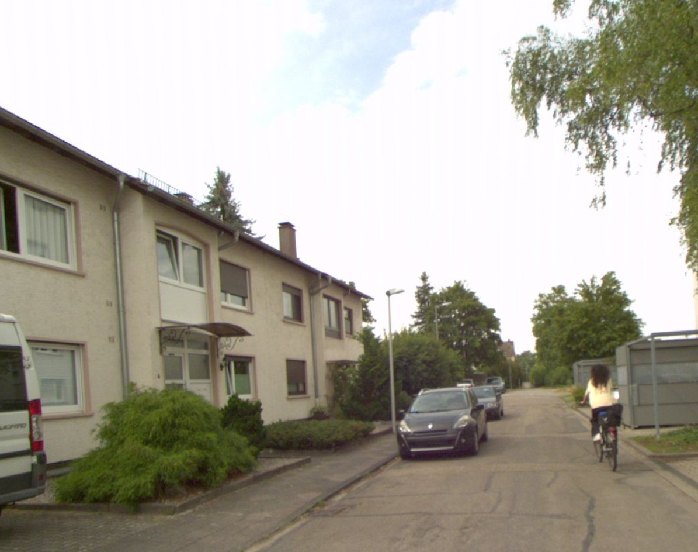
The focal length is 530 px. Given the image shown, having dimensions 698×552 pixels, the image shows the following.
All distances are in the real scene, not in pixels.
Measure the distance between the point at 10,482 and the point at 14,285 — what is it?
4.87 meters

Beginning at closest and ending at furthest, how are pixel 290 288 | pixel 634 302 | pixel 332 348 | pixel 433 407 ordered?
pixel 433 407, pixel 290 288, pixel 332 348, pixel 634 302

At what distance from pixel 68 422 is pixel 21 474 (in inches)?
186

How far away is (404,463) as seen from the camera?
35.5 feet

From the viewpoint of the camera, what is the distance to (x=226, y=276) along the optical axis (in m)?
16.6

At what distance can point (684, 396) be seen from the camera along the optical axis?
40.8 feet

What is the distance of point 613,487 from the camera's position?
7.02 metres

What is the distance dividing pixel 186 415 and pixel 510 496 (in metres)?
4.82

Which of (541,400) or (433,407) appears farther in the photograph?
(541,400)

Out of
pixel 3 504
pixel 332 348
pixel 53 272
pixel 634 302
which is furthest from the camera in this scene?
pixel 634 302

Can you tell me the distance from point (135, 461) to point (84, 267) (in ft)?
18.5

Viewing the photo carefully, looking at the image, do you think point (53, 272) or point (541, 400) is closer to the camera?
point (53, 272)

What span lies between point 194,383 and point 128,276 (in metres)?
3.35

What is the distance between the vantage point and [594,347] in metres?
31.7

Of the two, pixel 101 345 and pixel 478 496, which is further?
pixel 101 345

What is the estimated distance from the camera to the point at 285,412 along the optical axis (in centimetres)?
1854

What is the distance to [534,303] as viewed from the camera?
61118 millimetres

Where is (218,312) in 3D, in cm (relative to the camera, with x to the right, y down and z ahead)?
(-326, 102, 1438)

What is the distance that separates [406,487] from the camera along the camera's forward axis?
27.1 ft

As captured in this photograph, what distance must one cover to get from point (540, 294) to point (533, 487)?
5684 cm

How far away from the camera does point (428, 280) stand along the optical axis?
182 feet

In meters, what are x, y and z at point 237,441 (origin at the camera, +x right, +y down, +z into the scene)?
(-1.98, 2.98, 9.54)

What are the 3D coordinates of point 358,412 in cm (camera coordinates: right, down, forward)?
(38, 448, 1725)
